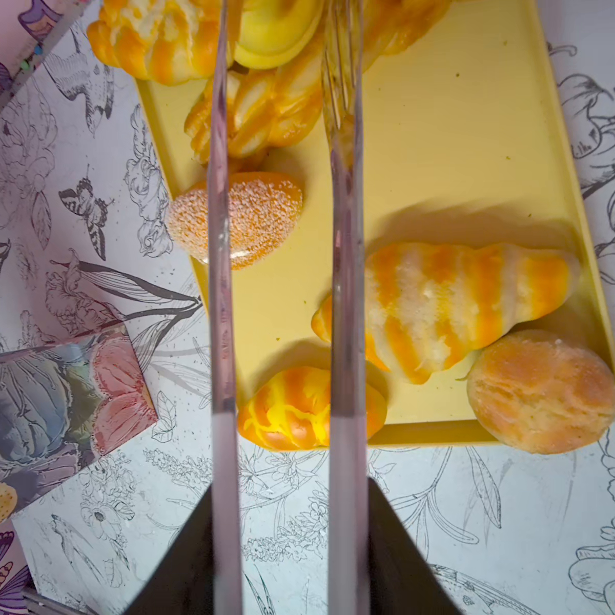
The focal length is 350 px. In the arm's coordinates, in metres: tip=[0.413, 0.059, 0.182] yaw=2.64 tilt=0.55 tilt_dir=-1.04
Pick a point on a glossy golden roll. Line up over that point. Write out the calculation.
Glossy golden roll: pixel (447, 298)
Spot straight below the gripper: (394, 358)
Error right in the picture ~ 0.025 m
Error up in the picture ~ 0.035 m
Picture right, in the arm's axes = (cos(yaw), sin(yaw)) = (cos(2.64), sin(2.64)) = (-0.877, 0.481)
Picture up, in the arm's axes = (-sin(yaw), cos(yaw)) = (-0.481, -0.877)
Move = error right * picture right + error up * picture up = 0.025 * (-0.877, 0.481) + 0.035 * (-0.481, -0.877) = (-0.039, -0.019) m
Goal = tip + move = (0.413, 0.059) + (-0.039, -0.019) = (0.374, 0.040) m
Distance to move = sqrt((-0.039)**2 + (-0.019)**2) = 0.043 m
Lined up to begin with (within 0.02 m)? 0.043 >= 0.02, so no
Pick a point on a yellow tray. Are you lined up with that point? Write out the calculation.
Yellow tray: pixel (468, 159)
Spot straight below the gripper: (394, 358)
Error right in the picture ~ 0.028 m
Error up in the picture ~ 0.108 m
Picture right, in the arm's axes = (cos(yaw), sin(yaw)) = (cos(2.64), sin(2.64)) = (-0.877, 0.481)
Picture up, in the arm's axes = (-sin(yaw), cos(yaw)) = (-0.481, -0.877)
Move = error right * picture right + error up * picture up = 0.028 * (-0.877, 0.481) + 0.108 * (-0.481, -0.877) = (-0.077, -0.081) m
Goal = tip + move = (0.413, 0.059) + (-0.077, -0.081) = (0.336, -0.022) m
Distance to move = sqrt((-0.077)**2 + (-0.081)**2) = 0.112 m
Lined up (within 0.02 m)? 0.112 >= 0.02, so no
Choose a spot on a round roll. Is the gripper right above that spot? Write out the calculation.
Round roll: pixel (543, 393)
Spot straight below the gripper: (394, 358)
Error right in the picture ~ 0.074 m
Error up in the picture ~ -0.008 m
Picture right, in the arm's axes = (cos(yaw), sin(yaw)) = (cos(2.64), sin(2.64)) = (-0.877, 0.481)
Picture up, in the arm's axes = (-sin(yaw), cos(yaw)) = (-0.481, -0.877)
Move = error right * picture right + error up * picture up = 0.074 * (-0.877, 0.481) + (-0.008) * (-0.481, -0.877) = (-0.061, 0.043) m
Goal = tip + move = (0.413, 0.059) + (-0.061, 0.043) = (0.352, 0.102) m
Distance to move = sqrt((-0.061)**2 + 0.043**2) = 0.075 m
Lined up (within 0.02 m)? 0.075 >= 0.02, so no
